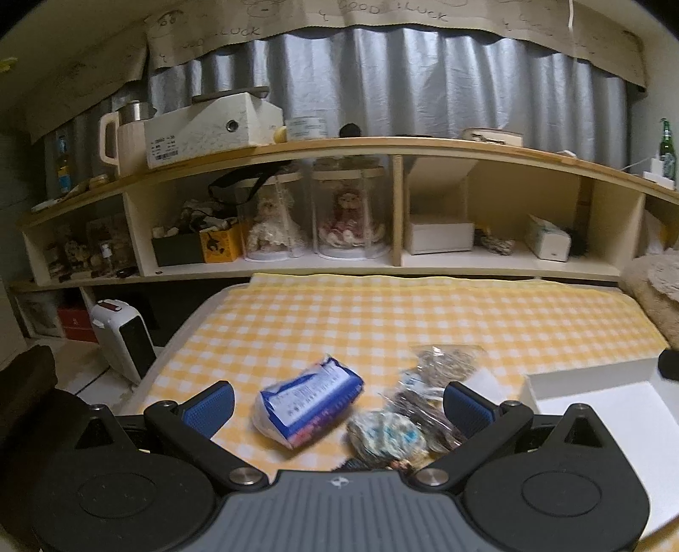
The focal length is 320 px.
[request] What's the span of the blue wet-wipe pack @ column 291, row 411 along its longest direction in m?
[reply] 0.131 m
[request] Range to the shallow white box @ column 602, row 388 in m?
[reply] 0.360 m
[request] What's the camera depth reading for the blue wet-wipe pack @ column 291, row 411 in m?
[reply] 0.344 m
